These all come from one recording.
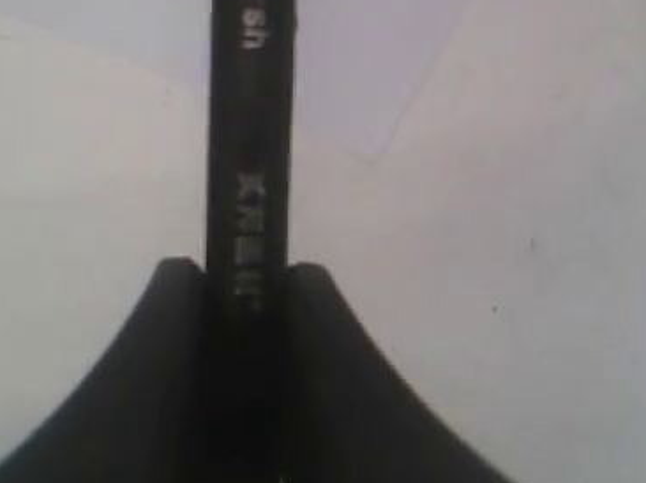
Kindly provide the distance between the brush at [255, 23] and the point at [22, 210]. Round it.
My estimate is 12 cm.
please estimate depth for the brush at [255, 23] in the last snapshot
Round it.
It's 10 cm away.
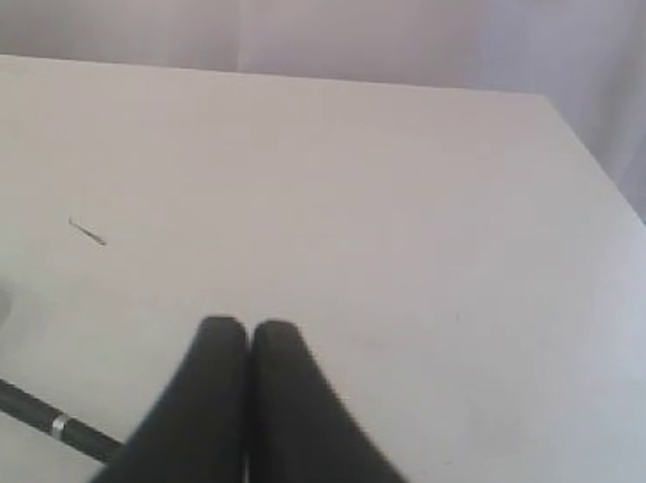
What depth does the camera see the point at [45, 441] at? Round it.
Estimated at 38 cm.
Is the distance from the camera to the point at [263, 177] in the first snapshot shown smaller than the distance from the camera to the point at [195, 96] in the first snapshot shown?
yep
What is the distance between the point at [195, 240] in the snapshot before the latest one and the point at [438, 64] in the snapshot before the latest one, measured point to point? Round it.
It comes to 7 cm.
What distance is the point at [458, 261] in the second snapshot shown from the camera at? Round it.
About 53 cm from the camera.
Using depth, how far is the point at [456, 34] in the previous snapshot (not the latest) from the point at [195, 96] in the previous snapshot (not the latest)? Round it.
Estimated: 6 cm.
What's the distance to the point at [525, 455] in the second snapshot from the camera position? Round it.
Estimated at 40 cm.
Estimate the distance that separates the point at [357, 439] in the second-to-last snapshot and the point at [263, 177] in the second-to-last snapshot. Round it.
The distance is about 4 cm.
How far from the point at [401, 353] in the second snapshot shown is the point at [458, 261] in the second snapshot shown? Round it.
Somewhere around 10 cm.
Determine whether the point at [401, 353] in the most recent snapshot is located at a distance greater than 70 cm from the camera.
nope
